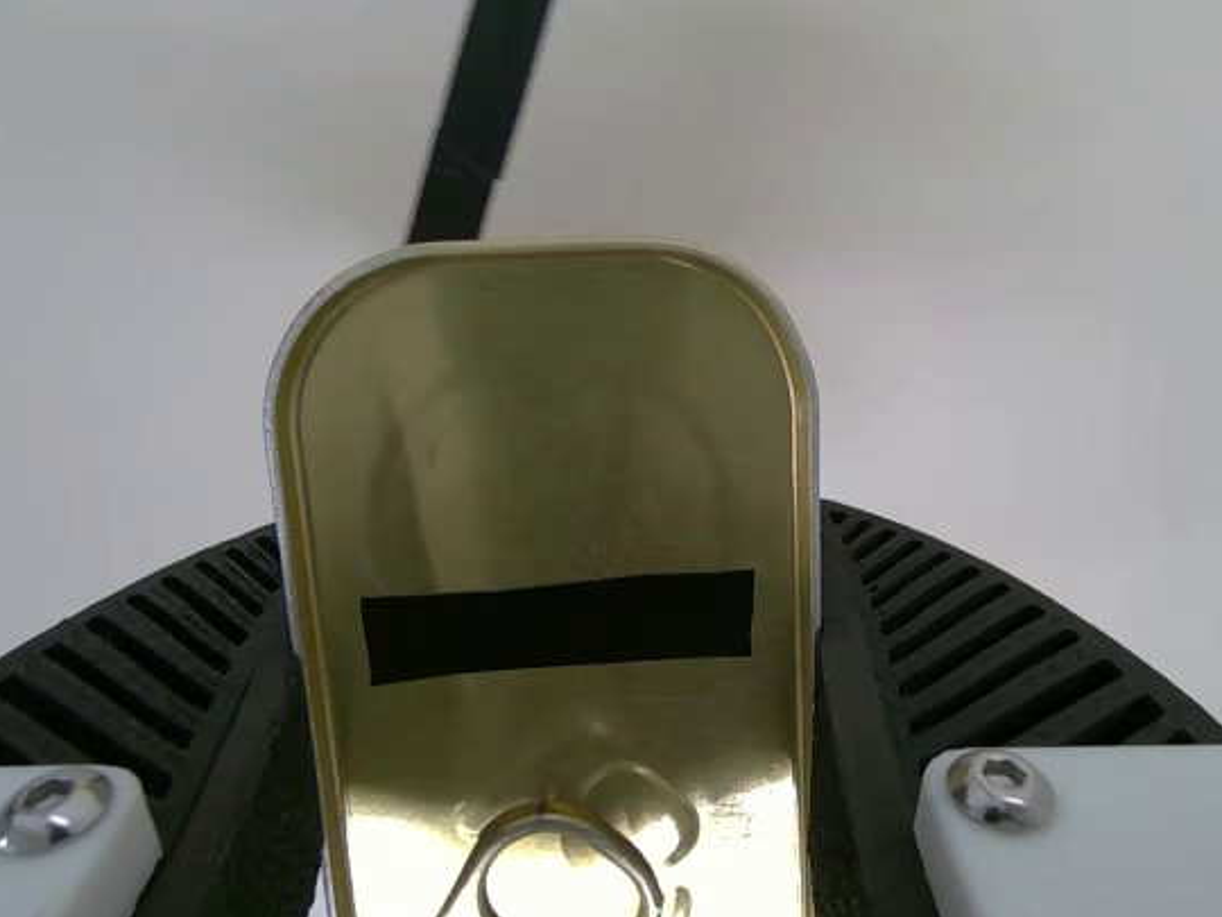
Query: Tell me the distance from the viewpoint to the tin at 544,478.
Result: approximately 9.2 cm
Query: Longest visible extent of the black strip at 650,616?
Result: approximately 4.0 cm
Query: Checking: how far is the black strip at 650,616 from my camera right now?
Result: approximately 9.4 cm
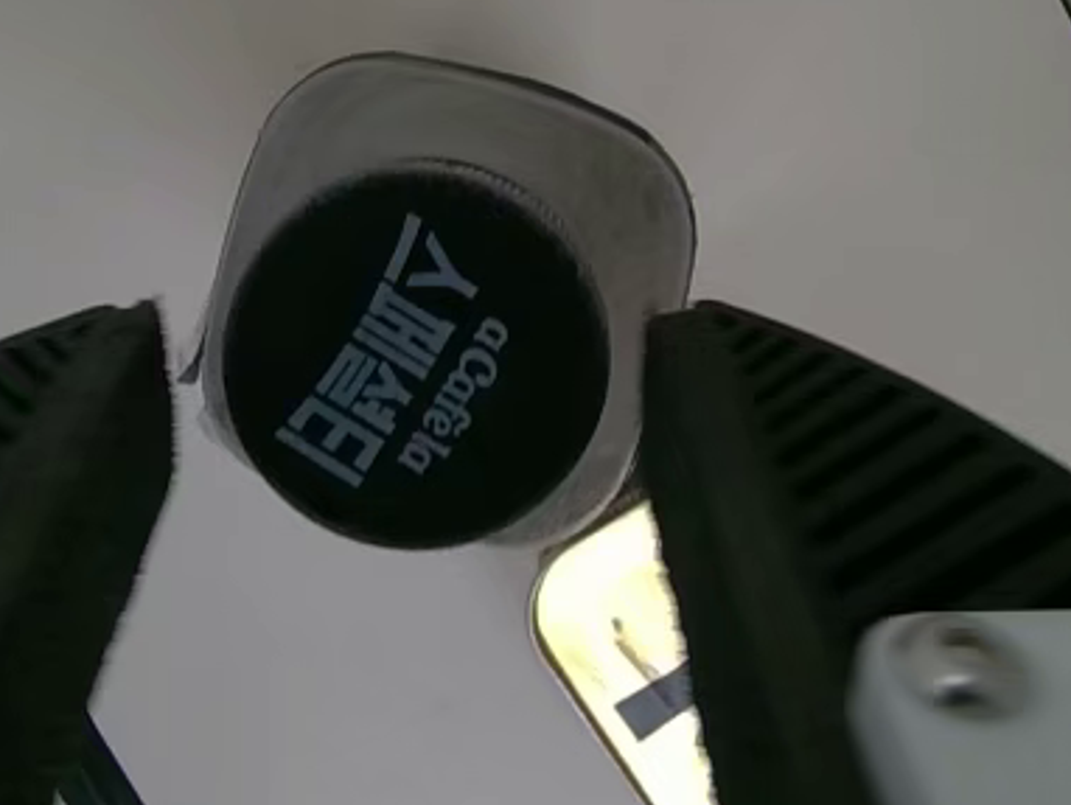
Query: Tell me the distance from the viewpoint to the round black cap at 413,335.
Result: approximately 10.9 cm
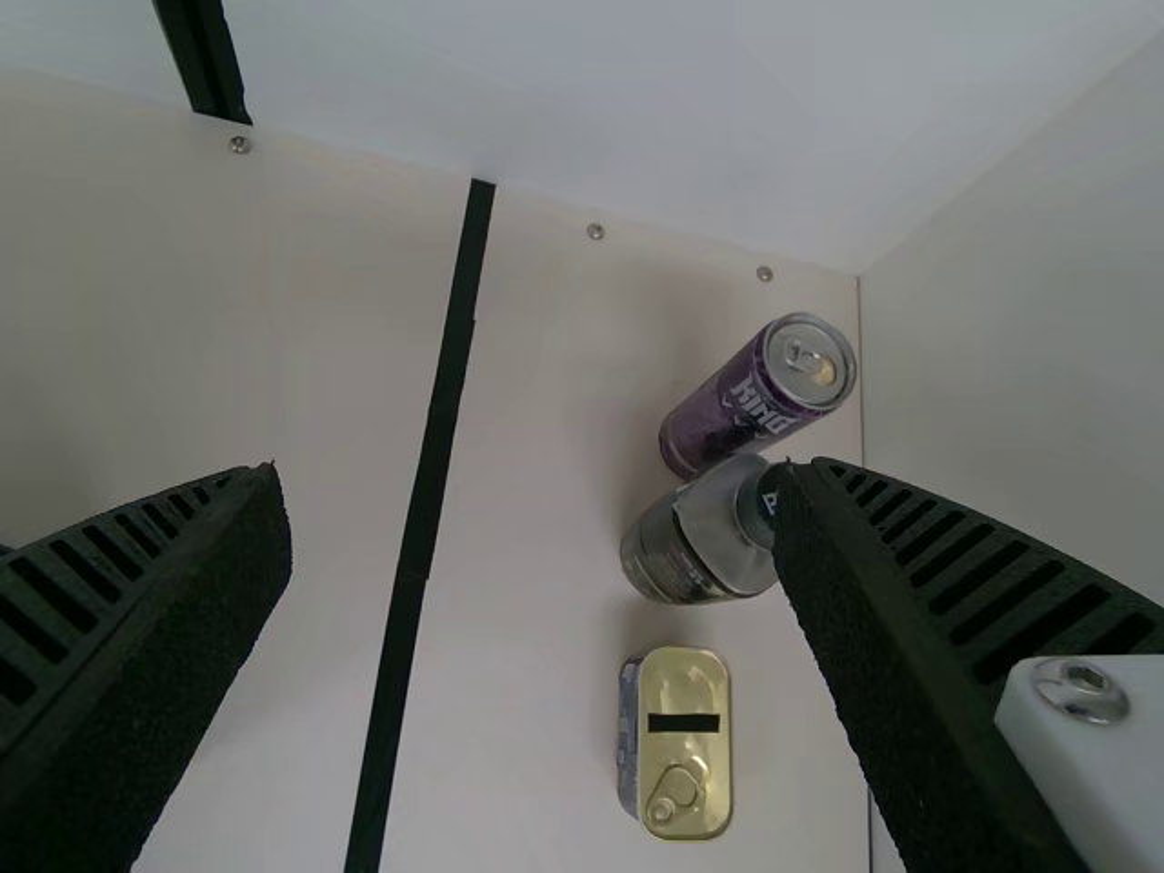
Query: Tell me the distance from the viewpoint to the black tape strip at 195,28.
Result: approximately 42.7 cm
